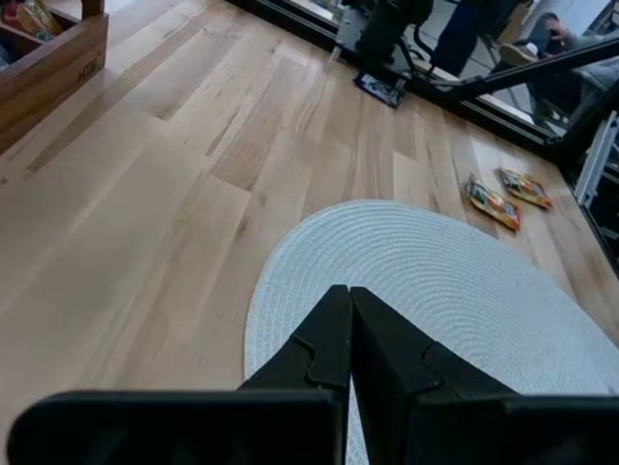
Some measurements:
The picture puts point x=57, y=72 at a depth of 0.306 meters.
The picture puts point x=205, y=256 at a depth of 0.282 meters.
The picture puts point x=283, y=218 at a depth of 0.337 meters.
